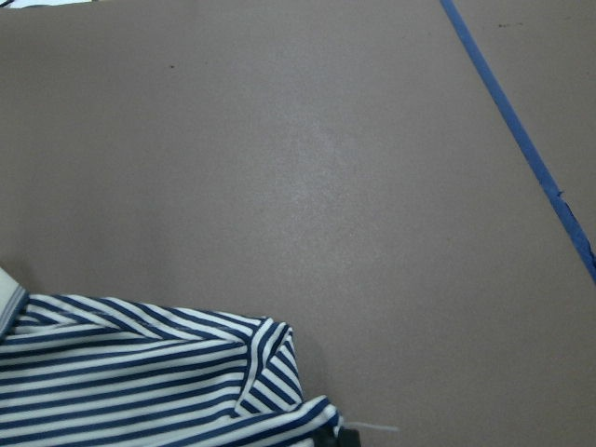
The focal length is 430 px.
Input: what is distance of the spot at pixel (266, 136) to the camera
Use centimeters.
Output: ~27 centimeters
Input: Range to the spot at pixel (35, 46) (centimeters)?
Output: ~30 centimeters
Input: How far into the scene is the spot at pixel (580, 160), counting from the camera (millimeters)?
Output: ~277 millimeters
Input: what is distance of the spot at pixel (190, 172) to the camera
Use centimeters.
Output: ~26 centimeters
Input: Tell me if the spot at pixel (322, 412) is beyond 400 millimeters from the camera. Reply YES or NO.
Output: NO
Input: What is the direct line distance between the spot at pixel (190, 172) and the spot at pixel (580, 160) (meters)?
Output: ~0.25 meters
